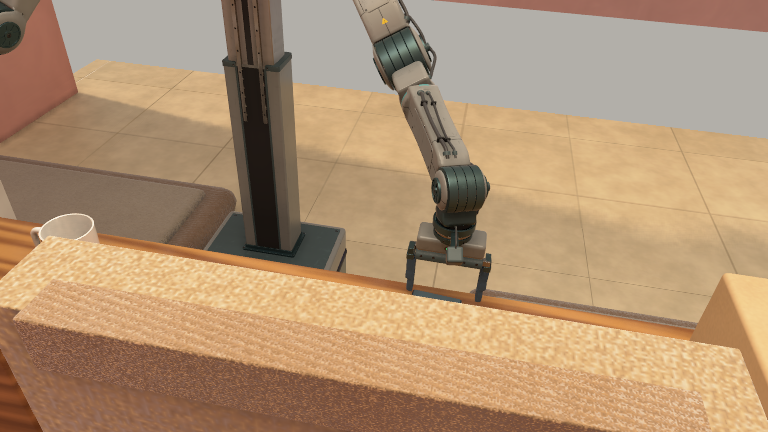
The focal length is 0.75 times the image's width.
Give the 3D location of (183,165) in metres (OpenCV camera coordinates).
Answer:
(-0.990, -0.249, 2.865)

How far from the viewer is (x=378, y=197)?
2706mm

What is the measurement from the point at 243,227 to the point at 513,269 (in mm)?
1067

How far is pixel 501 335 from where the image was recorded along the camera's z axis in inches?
17.94

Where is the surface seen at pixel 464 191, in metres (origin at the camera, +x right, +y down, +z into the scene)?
(0.119, -0.036, 0.861)

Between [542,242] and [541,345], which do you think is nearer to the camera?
[541,345]

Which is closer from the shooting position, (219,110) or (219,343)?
(219,343)

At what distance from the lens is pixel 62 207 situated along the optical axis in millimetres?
2277

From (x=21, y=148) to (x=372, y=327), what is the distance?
310.7 cm

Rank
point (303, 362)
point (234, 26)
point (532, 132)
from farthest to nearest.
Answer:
point (532, 132) → point (234, 26) → point (303, 362)

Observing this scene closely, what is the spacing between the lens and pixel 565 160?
10.024 ft

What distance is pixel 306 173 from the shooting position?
2.850 metres

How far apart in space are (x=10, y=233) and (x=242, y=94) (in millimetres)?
688

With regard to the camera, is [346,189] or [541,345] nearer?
[541,345]

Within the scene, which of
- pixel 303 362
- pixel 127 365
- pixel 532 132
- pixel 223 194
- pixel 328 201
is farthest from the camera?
pixel 532 132

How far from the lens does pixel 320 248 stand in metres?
1.978

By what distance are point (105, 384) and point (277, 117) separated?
48.31 inches

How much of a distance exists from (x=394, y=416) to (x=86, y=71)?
398.4 centimetres

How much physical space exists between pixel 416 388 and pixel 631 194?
2.684m

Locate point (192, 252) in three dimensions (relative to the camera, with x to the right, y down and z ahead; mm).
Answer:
(-375, 71, 1136)

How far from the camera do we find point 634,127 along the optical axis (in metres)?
3.402

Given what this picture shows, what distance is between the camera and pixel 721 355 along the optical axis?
44.8 cm

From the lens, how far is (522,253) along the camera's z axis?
2.413m
